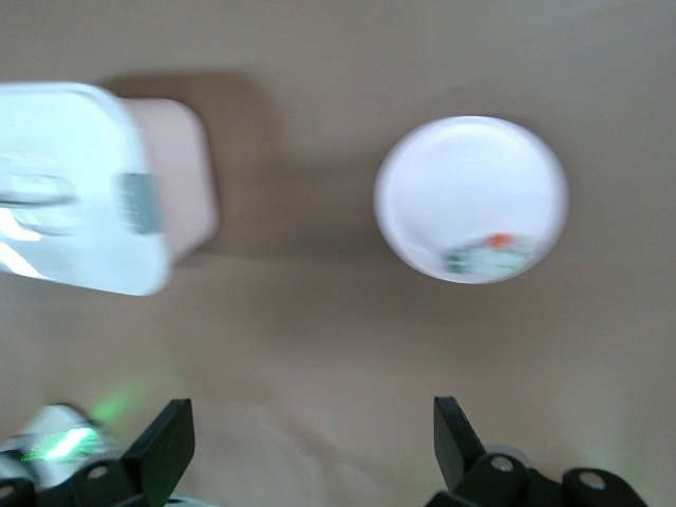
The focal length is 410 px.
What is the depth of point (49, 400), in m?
0.998
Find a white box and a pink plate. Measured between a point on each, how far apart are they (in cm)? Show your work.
White box: pixel (64, 210), depth ≈ 46.4 cm
Pink plate: pixel (466, 180), depth ≈ 43.6 cm
Difference across the image ≈ 45.1 cm
Depth difference = 46.4 - 43.6 = 2.8 cm
Total distance = sqrt(difference across the image^2 + depth difference^2) = sqrt(45.1^2 + 2.8^2) = 45.2 cm
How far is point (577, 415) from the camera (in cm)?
50.6
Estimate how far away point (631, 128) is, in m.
0.371
